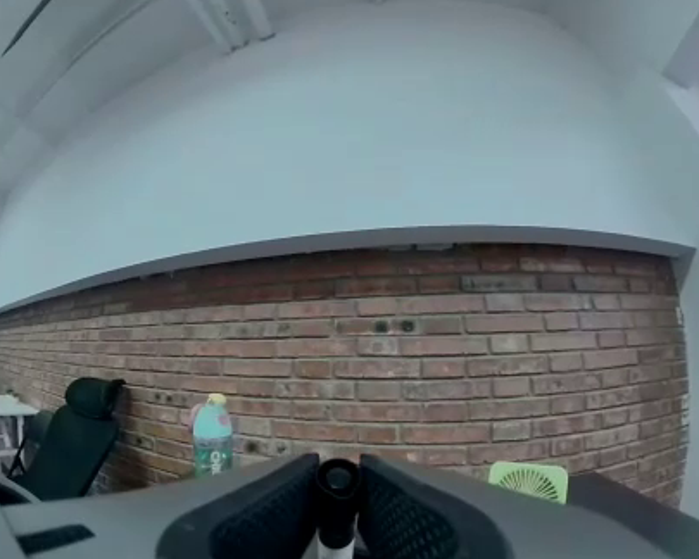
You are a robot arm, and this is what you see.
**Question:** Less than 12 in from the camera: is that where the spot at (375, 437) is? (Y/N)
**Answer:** N

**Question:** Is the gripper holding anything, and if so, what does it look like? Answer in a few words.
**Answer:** A dark, rounded upright object

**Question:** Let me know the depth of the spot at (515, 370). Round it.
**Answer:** The depth is 24 in.

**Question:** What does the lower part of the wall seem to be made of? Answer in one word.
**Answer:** Brick

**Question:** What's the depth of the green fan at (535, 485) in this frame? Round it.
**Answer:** The depth is 11 in.

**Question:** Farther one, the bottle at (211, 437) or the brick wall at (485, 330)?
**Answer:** That would be the brick wall.

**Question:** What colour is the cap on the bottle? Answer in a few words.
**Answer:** Pale yellow

